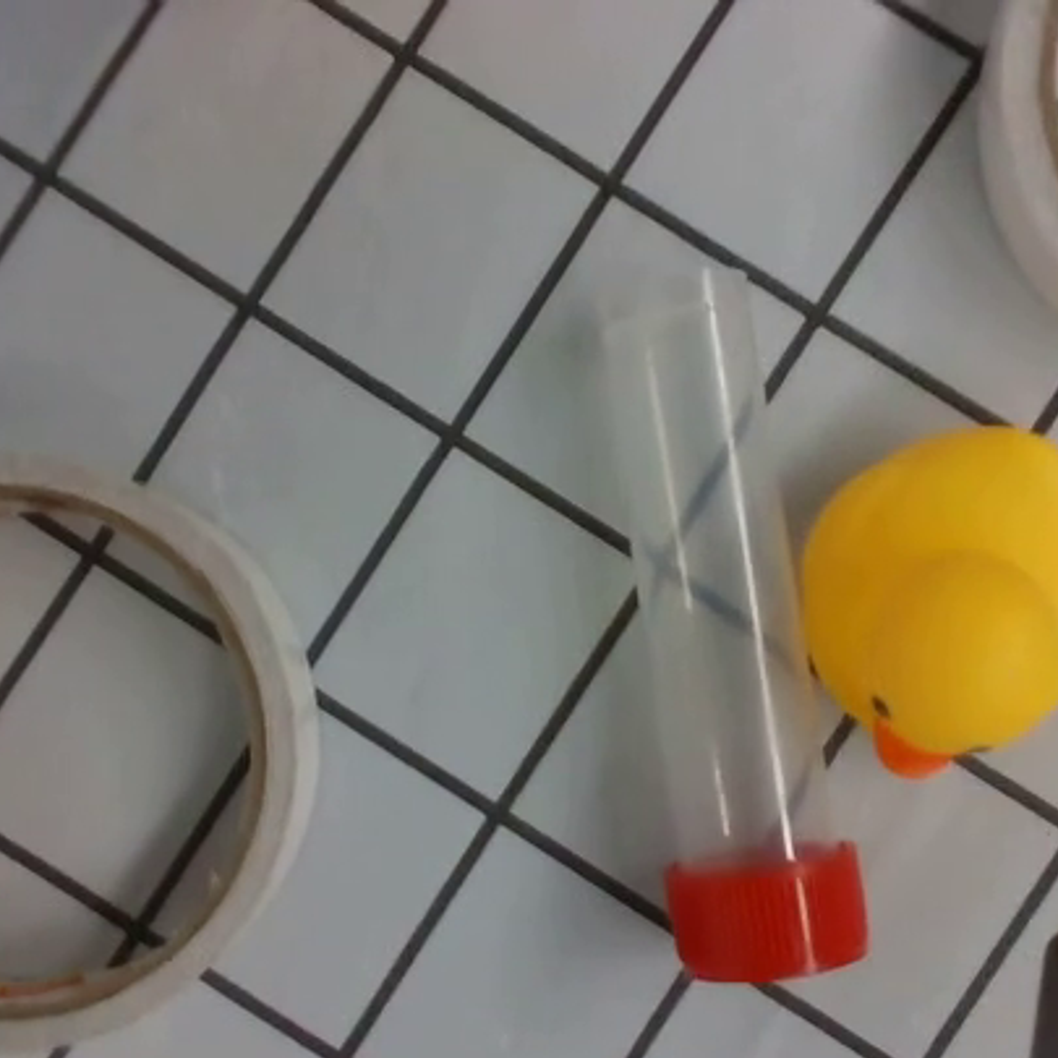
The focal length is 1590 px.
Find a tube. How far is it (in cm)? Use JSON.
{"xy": [719, 657], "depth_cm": 23.7}
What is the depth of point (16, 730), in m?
0.26
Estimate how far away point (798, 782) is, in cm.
23.4
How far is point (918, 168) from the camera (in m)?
0.26
